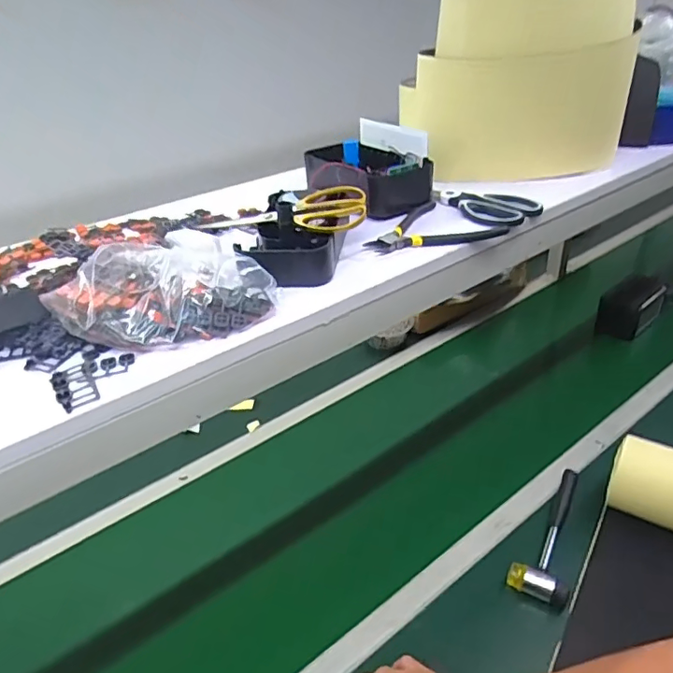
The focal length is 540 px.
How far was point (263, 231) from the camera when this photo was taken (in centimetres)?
54.5

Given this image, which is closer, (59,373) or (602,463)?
(59,373)

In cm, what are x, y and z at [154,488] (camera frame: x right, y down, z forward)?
(-32.6, 27.3, 97.4)

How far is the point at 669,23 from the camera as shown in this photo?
114.6cm

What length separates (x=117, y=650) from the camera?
0.824m

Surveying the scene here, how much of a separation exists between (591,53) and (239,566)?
0.900m

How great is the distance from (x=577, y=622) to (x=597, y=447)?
308mm

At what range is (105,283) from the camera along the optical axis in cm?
47.2

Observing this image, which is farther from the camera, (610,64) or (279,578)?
(279,578)

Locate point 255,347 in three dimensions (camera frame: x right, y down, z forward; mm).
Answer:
(-68, 9, 457)

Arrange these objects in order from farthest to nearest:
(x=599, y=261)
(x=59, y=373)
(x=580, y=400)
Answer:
(x=599, y=261) > (x=580, y=400) > (x=59, y=373)

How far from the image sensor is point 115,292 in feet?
1.528

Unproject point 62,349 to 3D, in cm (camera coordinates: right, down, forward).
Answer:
(-22.1, 1.0, 43.7)

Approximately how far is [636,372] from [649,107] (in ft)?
2.094

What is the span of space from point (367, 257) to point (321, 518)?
1.875ft

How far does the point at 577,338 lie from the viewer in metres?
1.232

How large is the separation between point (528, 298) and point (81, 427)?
50.95 inches

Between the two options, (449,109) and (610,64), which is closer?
(610,64)

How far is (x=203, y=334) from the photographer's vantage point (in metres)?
0.442

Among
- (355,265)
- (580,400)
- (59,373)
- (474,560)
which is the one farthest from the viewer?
(580,400)

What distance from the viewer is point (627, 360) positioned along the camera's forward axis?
123.1 centimetres

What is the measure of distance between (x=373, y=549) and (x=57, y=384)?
28.16 inches

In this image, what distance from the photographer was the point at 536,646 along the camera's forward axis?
0.709m
